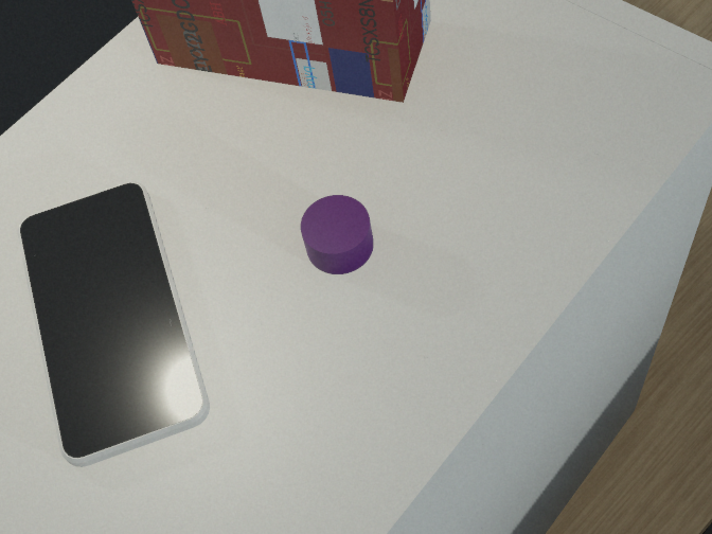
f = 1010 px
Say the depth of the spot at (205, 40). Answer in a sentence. The estimated depth of the spot at (205, 40) from the camera is 21.9 inches.
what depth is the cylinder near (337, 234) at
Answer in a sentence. Seen from the camera, the cylinder near (337, 234) lies at a depth of 19.3 inches.
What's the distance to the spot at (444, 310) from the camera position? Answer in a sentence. The picture puts the spot at (444, 310) at a depth of 19.1 inches.
